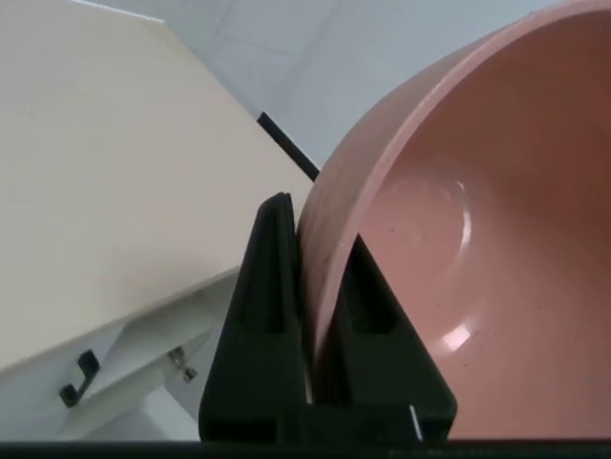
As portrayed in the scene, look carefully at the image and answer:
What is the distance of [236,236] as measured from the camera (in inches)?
21.46

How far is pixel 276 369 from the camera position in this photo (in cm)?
6.9

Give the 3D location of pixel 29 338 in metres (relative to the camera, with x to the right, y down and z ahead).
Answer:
(-0.213, 0.084, 0.300)

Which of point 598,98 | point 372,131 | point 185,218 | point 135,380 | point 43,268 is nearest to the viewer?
point 372,131

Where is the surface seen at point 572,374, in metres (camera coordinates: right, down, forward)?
(0.097, 0.053, 0.160)

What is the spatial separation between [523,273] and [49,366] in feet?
1.320

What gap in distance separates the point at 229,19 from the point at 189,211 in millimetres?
756

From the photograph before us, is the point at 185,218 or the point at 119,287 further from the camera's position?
the point at 185,218

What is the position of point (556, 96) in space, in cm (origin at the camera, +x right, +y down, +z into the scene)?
(8.0, -4.3, 14.1)

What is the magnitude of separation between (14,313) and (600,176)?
1.236 feet

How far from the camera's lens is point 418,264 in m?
0.166

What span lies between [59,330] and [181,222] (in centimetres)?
21.0

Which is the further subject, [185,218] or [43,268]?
[185,218]

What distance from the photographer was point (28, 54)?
571 millimetres

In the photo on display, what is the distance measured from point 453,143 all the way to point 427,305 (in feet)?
0.207

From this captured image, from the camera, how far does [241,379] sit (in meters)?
0.068

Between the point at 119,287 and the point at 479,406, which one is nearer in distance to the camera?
the point at 479,406

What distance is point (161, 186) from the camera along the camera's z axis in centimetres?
52.9

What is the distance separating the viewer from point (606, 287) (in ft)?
0.534

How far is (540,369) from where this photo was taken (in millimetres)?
164

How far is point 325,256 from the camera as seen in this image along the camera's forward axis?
85 mm

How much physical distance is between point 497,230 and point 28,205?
0.410 meters

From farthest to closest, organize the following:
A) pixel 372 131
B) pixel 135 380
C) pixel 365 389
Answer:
pixel 135 380
pixel 372 131
pixel 365 389
